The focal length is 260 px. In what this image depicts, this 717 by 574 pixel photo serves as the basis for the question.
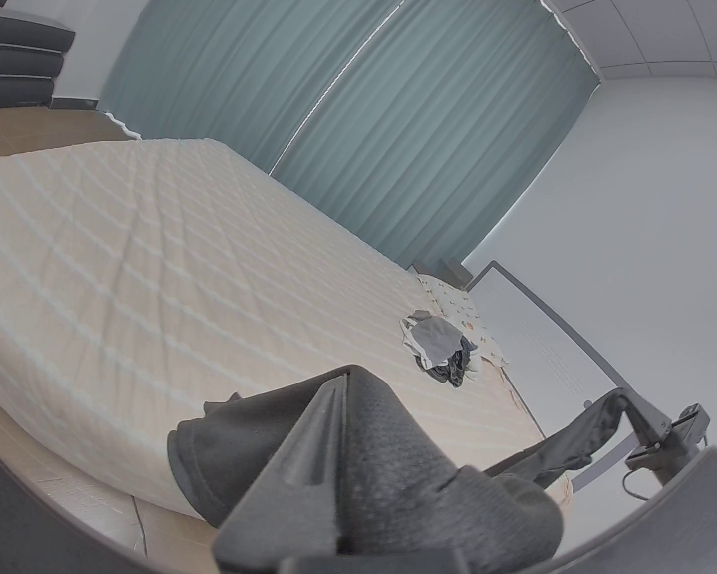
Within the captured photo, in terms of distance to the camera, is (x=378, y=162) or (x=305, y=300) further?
(x=378, y=162)

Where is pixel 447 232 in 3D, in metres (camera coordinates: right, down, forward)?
(0.731, -0.438, 2.030)

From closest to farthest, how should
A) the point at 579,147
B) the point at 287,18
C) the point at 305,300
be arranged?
the point at 305,300 < the point at 287,18 < the point at 579,147

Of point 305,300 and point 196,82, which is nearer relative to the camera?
point 305,300

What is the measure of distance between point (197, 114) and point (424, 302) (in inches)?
78.64

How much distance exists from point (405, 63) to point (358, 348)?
1814mm

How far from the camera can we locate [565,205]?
1.46 meters

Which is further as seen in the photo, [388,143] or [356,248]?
[388,143]

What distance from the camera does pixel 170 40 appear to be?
1.06 meters

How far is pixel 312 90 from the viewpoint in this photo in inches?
55.34

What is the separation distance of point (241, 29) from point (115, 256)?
6.131 ft

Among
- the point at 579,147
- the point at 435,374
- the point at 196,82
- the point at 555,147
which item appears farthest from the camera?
the point at 555,147

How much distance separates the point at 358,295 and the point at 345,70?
151.1cm

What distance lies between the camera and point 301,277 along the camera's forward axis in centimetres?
77.8

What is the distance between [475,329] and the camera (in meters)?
1.34

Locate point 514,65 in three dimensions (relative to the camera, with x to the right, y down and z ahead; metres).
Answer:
(1.225, -1.636, 1.342)

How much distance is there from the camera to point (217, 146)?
116.4 centimetres

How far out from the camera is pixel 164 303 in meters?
0.38

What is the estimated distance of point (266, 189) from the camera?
1.17m

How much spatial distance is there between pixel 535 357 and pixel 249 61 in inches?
99.36

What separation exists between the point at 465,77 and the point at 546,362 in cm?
190.3

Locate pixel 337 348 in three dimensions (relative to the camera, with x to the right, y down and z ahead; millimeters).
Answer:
(-52, 151, 635)

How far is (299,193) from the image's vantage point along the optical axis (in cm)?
176.8
